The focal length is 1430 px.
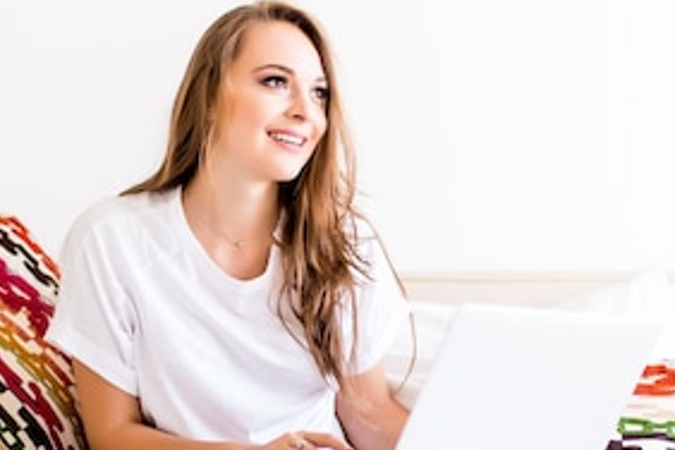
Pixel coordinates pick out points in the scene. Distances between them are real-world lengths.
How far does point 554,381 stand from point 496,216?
97 centimetres

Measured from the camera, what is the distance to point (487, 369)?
126cm

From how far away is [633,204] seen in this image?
232 centimetres

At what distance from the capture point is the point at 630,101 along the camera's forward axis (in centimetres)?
231

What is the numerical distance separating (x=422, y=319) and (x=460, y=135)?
0.38 metres

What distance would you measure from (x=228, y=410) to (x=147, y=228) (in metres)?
0.24

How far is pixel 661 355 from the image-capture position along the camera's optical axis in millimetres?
2062

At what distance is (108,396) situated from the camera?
5.50 ft

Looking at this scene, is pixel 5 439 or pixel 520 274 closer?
pixel 5 439

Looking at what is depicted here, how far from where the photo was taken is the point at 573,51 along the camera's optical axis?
2.30m

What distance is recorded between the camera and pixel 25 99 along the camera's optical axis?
87.5 inches

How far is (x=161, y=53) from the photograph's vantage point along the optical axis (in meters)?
2.24

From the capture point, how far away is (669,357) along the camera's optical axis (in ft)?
6.71

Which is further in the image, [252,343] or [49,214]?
[49,214]

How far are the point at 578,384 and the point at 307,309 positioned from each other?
43 centimetres

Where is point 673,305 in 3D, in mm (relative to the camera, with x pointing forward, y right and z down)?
(2177, 508, 122)

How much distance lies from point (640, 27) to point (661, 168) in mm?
227

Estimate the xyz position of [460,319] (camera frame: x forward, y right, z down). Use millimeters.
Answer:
(1212, 104, 80)

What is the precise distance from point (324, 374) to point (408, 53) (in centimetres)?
72

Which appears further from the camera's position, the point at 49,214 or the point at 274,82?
the point at 49,214

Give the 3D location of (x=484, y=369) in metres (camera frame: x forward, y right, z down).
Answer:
(1.26, 0.13, 0.13)
